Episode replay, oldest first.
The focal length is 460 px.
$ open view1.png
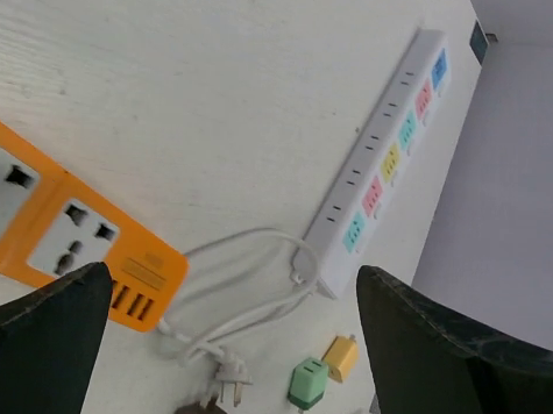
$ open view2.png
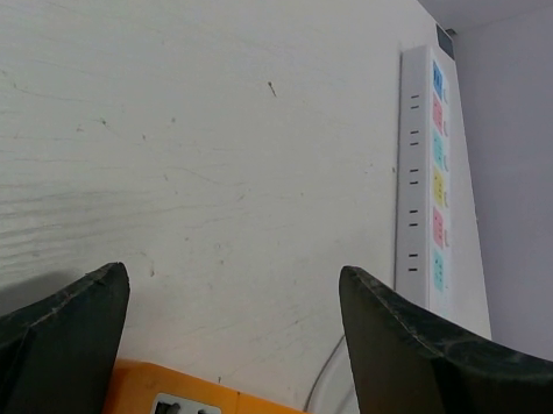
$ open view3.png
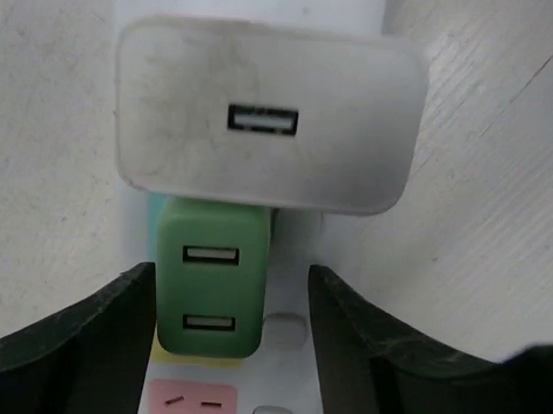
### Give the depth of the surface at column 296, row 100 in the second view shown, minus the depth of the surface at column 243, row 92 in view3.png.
21.6 cm

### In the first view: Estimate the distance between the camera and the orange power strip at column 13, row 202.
16.8 cm

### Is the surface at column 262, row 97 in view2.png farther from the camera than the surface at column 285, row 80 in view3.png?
yes

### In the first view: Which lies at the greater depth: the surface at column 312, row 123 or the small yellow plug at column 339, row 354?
the small yellow plug at column 339, row 354

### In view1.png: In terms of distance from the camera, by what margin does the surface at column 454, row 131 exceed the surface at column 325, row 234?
32.3 cm

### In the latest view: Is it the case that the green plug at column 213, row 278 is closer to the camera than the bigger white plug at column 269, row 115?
no

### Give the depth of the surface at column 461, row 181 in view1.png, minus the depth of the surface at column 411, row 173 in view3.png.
64.8 cm

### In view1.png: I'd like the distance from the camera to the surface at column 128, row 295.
23.1 cm

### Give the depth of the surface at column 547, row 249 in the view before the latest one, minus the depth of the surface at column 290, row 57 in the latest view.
68.2 cm

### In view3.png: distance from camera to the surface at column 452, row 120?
16.8 cm

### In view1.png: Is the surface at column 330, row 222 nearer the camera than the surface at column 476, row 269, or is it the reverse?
the surface at column 330, row 222

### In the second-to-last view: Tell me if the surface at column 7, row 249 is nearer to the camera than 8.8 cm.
no

